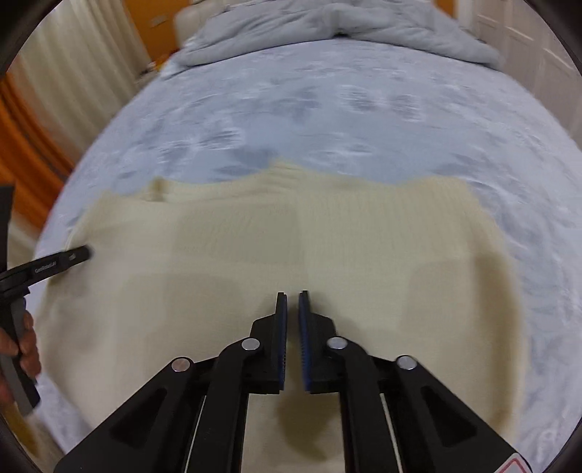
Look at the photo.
Operator: How far off is the point at (x=274, y=360) from whoever took this picture (inches)?
Robot: 3.0 in.
Operator: How far off is the point at (x=190, y=111) from whoever took this picture (inches)?
Robot: 13.4 in.
Operator: How far off is the point at (x=451, y=346) from whoever took this picture (inches)?
Robot: 4.1 in.
Operator: How far off is the point at (x=391, y=299) from whoever took this picture (inches)?
Robot: 5.0 in.
Operator: How far off is the point at (x=300, y=245) from whoever took this picture (inches)?
Robot: 6.1 in.
Operator: How far off is the point at (x=279, y=338) from whoever took this picture (inches)?
Robot: 3.4 in.
Operator: Where along the depth axis is the point at (x=116, y=256), counting from the camera (inches)?
Robot: 7.1 in.
